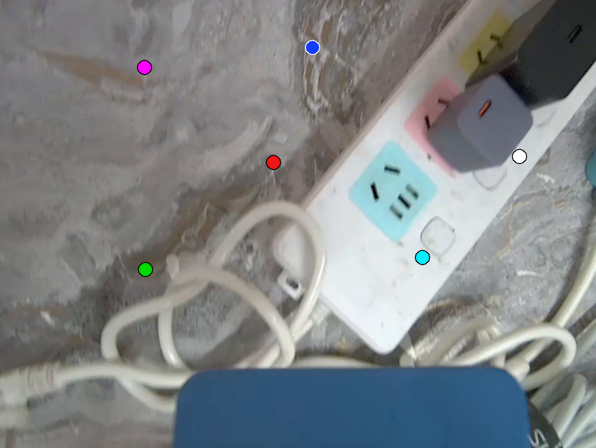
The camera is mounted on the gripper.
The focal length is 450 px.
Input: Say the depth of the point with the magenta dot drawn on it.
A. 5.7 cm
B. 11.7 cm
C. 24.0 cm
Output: C. 24.0 cm
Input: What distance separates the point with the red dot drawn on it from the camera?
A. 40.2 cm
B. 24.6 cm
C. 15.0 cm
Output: B. 24.6 cm
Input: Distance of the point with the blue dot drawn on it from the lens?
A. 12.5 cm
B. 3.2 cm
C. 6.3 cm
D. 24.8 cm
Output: D. 24.8 cm
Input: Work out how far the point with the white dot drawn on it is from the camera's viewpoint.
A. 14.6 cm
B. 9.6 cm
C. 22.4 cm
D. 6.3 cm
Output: C. 22.4 cm
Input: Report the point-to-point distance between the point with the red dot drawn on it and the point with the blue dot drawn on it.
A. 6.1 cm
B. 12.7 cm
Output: A. 6.1 cm
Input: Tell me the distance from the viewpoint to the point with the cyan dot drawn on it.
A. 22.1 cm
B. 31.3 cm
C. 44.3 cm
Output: A. 22.1 cm
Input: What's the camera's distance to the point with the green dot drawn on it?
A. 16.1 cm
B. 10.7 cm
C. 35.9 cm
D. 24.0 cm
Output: D. 24.0 cm
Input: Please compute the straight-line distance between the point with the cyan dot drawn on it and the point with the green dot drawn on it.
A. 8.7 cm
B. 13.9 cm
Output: B. 13.9 cm
